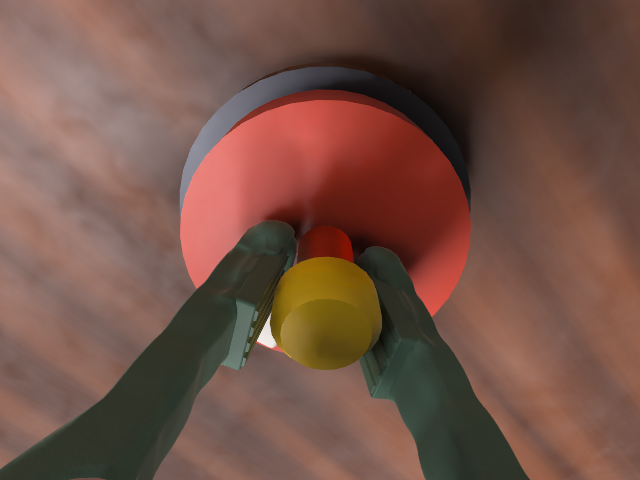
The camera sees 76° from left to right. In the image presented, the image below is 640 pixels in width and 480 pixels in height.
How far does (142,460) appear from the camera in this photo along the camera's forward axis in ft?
0.202

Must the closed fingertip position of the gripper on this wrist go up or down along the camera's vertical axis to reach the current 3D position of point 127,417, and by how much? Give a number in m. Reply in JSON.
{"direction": "down", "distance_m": 0.017}

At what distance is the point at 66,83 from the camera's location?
0.495 ft

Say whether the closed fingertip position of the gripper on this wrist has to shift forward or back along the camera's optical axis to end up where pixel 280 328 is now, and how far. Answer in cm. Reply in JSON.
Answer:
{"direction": "back", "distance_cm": 3.8}

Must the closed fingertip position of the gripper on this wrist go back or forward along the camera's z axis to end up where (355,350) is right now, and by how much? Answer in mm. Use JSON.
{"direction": "back", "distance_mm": 35}

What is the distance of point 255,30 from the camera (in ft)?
0.467

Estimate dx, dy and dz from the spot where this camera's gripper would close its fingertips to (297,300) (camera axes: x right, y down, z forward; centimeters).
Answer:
(-0.5, 0.3, -4.0)

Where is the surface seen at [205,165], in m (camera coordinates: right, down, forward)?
(-0.035, -0.023, 0.124)

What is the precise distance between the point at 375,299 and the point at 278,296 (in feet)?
0.078

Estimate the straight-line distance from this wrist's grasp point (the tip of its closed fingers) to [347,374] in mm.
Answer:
103

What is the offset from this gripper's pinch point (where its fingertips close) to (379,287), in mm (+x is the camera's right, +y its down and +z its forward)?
(17, 3, -19)

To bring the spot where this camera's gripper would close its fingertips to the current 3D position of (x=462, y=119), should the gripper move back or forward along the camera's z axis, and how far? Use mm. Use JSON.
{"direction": "forward", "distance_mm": 21}

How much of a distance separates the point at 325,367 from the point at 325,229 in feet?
0.146

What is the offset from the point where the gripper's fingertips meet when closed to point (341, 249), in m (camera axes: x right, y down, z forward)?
(0.007, -0.008, -0.014)

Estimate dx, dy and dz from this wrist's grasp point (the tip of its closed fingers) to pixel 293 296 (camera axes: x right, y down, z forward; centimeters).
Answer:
(-0.6, 0.2, -4.0)

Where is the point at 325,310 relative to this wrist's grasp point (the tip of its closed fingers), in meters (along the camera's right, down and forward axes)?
(0.002, 0.005, -0.040)

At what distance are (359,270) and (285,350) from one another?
27 mm

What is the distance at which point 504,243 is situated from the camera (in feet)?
0.592

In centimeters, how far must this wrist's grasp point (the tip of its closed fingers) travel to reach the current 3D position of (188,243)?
4.4

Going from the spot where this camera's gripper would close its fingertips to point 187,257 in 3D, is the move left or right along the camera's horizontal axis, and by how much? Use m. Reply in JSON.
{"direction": "left", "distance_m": 0.044}
